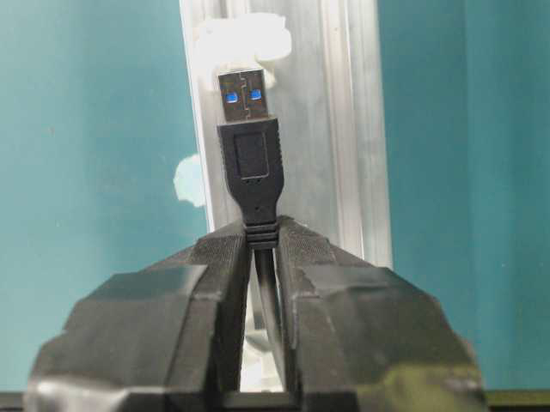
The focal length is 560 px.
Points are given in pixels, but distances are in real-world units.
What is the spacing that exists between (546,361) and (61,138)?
0.706 feet

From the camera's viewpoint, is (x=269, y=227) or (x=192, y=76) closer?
(x=269, y=227)

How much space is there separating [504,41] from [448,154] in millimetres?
47

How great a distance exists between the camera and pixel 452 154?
0.215 meters

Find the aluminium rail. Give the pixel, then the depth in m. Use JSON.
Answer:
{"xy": [344, 129], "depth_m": 0.187}

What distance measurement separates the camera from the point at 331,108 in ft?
0.614

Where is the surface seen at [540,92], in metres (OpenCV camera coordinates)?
(0.105, -0.048, 0.218)

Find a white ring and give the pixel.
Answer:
(241, 39)

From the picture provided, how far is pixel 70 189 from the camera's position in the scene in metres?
0.193

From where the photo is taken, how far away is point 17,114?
7.34 inches

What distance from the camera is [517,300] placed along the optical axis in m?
0.231

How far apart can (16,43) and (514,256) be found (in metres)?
0.202

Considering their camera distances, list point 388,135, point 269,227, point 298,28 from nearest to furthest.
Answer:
point 269,227 → point 298,28 → point 388,135

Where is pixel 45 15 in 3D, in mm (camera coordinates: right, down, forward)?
(-74, -65, 183)

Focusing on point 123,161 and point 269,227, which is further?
point 123,161

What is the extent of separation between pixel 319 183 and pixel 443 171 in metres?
0.057

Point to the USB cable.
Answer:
[250,167]

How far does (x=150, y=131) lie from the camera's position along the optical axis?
195 millimetres

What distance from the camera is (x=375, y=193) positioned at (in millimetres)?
191

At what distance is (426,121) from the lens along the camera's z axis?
0.699ft
